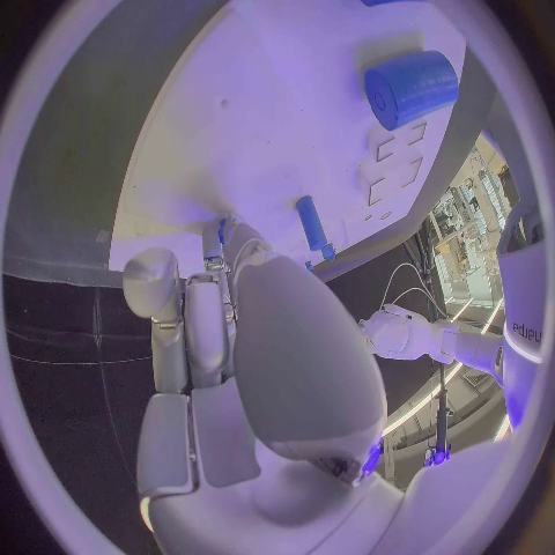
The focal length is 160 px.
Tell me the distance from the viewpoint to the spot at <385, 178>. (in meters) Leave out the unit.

0.119

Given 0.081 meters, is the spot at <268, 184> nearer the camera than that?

no

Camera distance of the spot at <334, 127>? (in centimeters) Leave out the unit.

8.6

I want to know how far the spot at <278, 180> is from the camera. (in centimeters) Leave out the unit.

12.0

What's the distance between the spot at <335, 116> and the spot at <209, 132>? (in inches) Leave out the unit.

3.2

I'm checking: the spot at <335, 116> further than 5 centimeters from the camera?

yes

